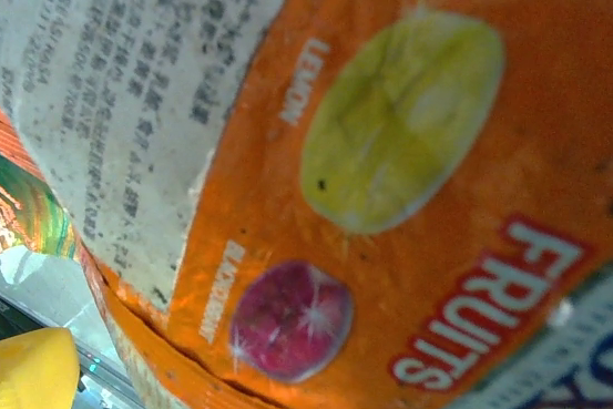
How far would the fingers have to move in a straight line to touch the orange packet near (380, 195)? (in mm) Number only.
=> 69
